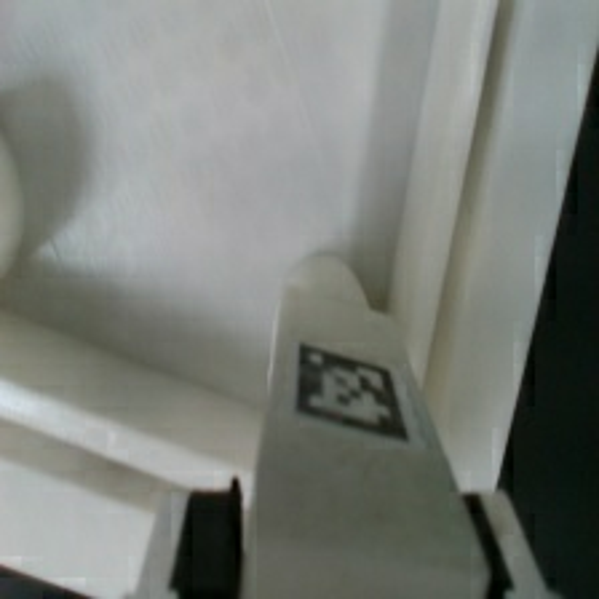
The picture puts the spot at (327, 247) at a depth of 135 millimeters.
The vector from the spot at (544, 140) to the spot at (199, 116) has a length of 95 millimeters.
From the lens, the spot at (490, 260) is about 110 millimeters away.
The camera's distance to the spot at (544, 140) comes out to 105 millimeters.
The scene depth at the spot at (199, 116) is 128 millimeters.
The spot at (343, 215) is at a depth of 134 millimeters.
